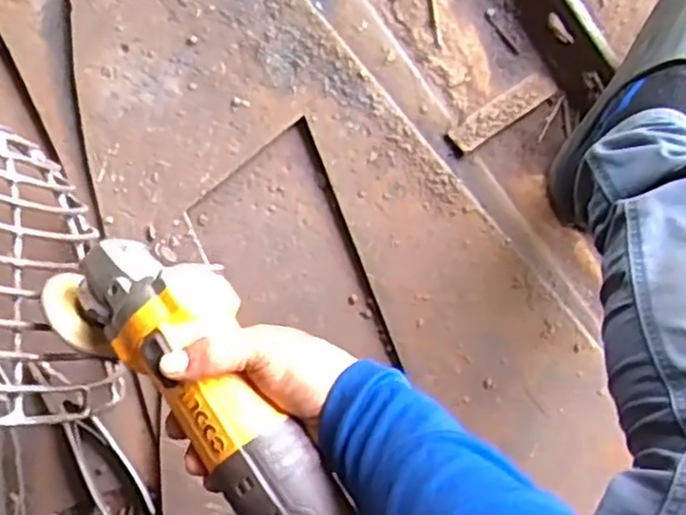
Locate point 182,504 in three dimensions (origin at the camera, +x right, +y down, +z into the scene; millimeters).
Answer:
(-136, 209, 618)

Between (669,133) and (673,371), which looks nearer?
(673,371)

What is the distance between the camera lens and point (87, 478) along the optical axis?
0.617 m

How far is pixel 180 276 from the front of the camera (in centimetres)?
44.2

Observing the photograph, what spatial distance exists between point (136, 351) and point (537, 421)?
0.368m

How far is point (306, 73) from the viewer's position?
63.2 cm

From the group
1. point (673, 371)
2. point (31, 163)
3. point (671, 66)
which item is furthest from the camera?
point (671, 66)

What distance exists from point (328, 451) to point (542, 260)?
0.336 metres

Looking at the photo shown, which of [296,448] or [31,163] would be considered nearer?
[296,448]

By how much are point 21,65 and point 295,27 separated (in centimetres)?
23.3

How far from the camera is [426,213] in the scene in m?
0.637

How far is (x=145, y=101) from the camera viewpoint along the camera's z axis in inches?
24.55

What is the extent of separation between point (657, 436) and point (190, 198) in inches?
16.11

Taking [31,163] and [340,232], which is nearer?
[31,163]

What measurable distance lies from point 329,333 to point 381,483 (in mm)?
269

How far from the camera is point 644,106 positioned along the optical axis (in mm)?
589

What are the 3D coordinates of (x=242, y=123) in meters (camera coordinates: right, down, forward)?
(-0.087, -0.115, 0.630)

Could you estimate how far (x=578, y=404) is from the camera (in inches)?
24.98

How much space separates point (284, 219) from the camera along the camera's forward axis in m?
0.641

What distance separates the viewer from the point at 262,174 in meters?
0.639

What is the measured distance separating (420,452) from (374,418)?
0.040 meters

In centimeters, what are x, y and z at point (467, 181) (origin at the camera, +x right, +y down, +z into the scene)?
(11.4, -6.9, 66.4)

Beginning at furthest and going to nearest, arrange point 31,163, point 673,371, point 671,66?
point 671,66
point 31,163
point 673,371
